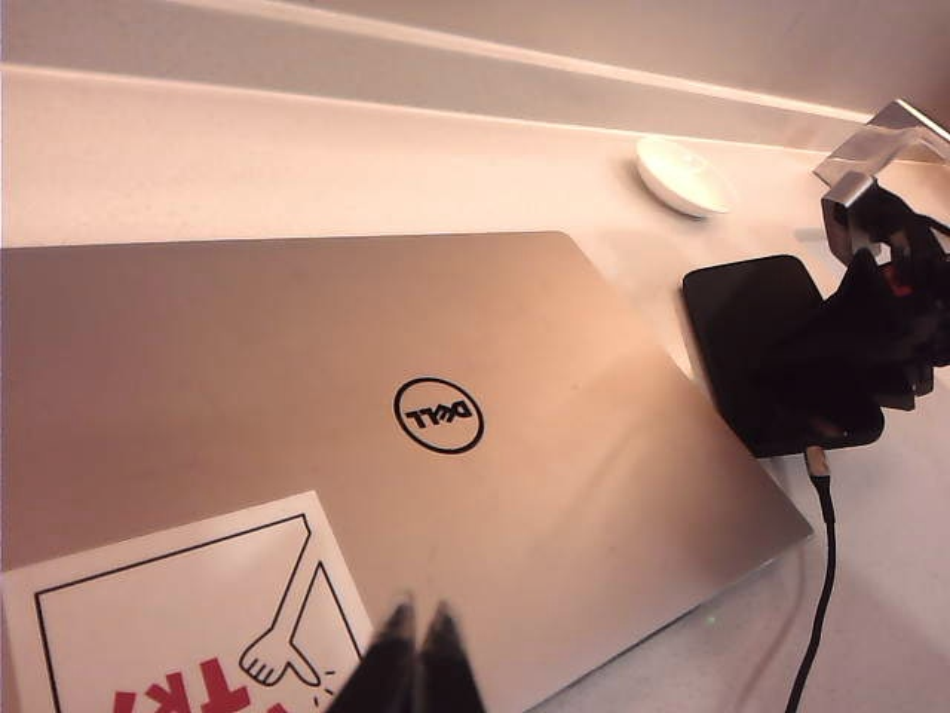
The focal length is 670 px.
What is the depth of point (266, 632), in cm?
20.0
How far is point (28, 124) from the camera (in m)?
0.333
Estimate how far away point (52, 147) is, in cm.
32.9
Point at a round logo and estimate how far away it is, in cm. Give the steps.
Position in the image: (437, 412)
Opposite edges: (396, 394), (479, 436)
Apparent size = √((479 − 396)² + (436 − 394)²) = 93 px
True size ≈ 4.0 cm
Depth = focal length × true size / apparent size = 670 × 4.0 / 93 = 28.8 cm
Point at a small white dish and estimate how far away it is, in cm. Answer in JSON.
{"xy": [677, 174], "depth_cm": 61.4}
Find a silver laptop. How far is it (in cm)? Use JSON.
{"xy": [512, 461], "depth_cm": 28.4}
